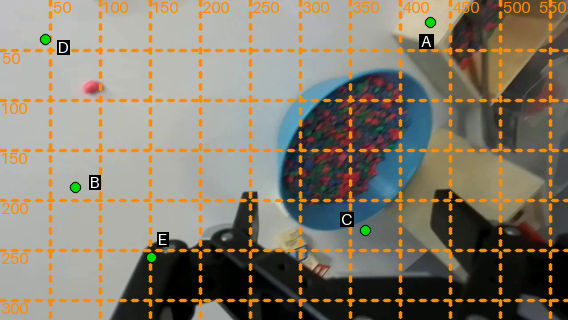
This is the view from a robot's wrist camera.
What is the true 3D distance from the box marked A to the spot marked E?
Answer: Roughly 320 mm.
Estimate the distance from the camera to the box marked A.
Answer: Roughly 311 mm.
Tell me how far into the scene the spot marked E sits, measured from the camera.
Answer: Roughly 103 mm.
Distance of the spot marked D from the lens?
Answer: Roughly 211 mm.
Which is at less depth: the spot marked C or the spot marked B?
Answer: The spot marked B.
